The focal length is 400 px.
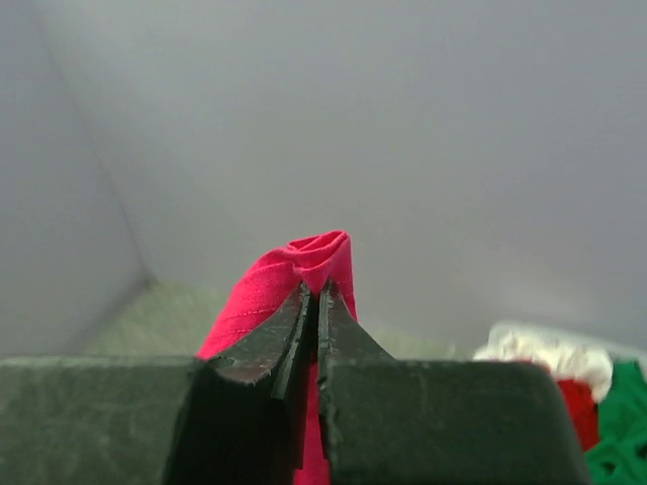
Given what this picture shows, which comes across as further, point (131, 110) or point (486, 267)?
point (131, 110)

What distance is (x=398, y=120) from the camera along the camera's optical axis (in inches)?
23.98

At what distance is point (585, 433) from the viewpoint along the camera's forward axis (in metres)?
0.565

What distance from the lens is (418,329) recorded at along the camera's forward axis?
84.9 cm

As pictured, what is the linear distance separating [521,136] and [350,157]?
26.3 centimetres

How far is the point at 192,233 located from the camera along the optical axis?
932 mm

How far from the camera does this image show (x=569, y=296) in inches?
26.65

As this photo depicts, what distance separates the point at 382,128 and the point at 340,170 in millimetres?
109

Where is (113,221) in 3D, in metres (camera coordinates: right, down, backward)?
(-0.539, -0.046, -0.975)

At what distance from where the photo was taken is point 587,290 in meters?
0.658

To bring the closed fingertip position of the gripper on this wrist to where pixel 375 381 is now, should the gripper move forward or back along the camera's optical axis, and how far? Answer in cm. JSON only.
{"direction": "back", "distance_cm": 11.7}

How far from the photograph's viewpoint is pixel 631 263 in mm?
607

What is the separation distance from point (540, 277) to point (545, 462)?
734mm

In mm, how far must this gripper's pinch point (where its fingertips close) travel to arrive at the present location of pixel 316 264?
13

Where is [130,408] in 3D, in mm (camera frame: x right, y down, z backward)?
(-16, 13, -31)

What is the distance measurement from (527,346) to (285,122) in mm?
574

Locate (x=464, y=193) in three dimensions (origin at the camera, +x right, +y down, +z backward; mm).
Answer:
(214, -76, -638)

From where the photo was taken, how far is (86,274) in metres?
0.924

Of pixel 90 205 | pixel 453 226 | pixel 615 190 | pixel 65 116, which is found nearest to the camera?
pixel 615 190

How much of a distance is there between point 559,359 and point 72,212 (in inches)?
39.81

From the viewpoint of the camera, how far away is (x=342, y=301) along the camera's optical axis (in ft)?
0.391

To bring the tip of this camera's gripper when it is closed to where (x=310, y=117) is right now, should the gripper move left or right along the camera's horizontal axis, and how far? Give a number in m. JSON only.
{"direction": "left", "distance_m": 0.029}

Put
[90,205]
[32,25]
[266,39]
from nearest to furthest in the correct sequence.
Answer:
[266,39]
[32,25]
[90,205]

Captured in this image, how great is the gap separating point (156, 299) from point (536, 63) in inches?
37.85

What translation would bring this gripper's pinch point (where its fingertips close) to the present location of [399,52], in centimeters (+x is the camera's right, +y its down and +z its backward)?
(10.1, -28.3, -40.4)

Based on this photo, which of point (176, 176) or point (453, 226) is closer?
point (453, 226)
